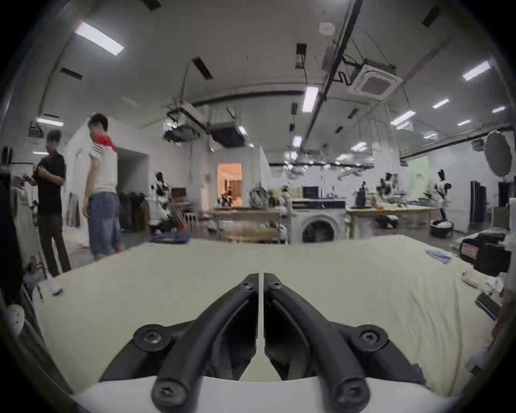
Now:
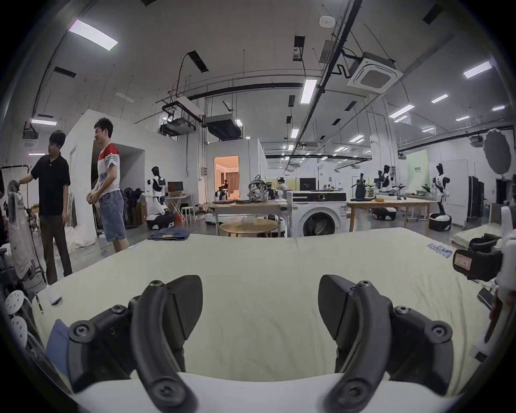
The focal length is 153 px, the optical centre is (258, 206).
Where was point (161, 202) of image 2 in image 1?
[164, 208]
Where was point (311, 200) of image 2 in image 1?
[311, 208]
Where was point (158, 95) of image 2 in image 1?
[162, 101]
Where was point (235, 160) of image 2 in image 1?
[239, 168]
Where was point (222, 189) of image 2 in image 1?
[225, 196]
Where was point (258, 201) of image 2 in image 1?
[258, 208]
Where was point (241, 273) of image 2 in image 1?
[235, 276]
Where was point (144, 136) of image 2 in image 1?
[148, 141]
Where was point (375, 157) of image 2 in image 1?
[377, 164]
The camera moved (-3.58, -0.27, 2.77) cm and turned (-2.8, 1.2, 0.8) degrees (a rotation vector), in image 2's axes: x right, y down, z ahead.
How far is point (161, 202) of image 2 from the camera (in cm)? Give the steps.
In image 1: (164, 208)
Lens distortion: too large to triangulate
Depth: about 333.8 cm
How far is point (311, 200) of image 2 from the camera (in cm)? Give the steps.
In image 1: (311, 208)
Lens distortion: small
With the camera's turn undone = (311, 208) rotated by (2.8, -1.2, -0.8) degrees = (307, 200)
Shift in x = 307 - 311 = -4 px, too small to triangulate
Depth: about 144.6 cm
